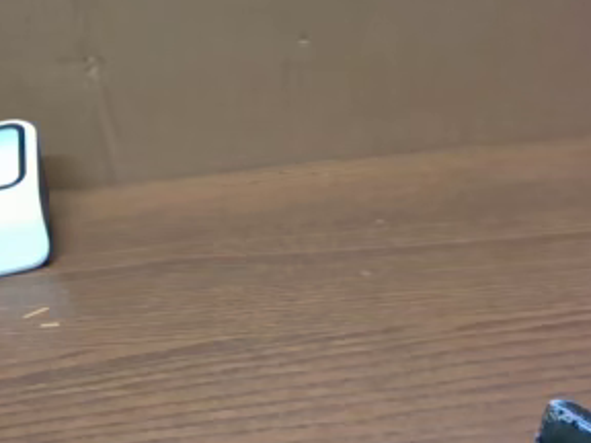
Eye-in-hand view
pixel (487, 130) or pixel (183, 374) farther away: pixel (487, 130)
farther from viewpoint pixel (499, 7) vs pixel (448, 364): pixel (499, 7)
pixel (148, 48) range from camera: 58.1 cm
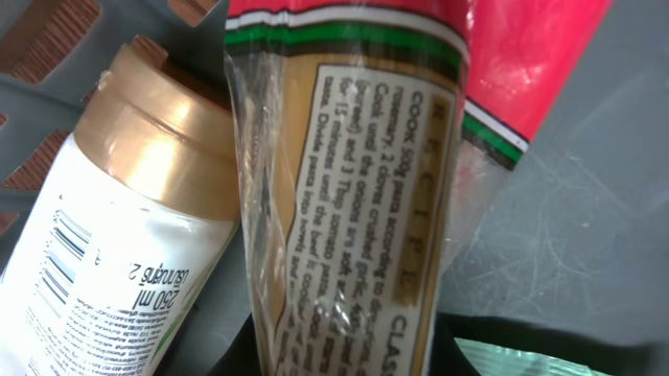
pixel (297, 324) range from camera: 5.6 cm
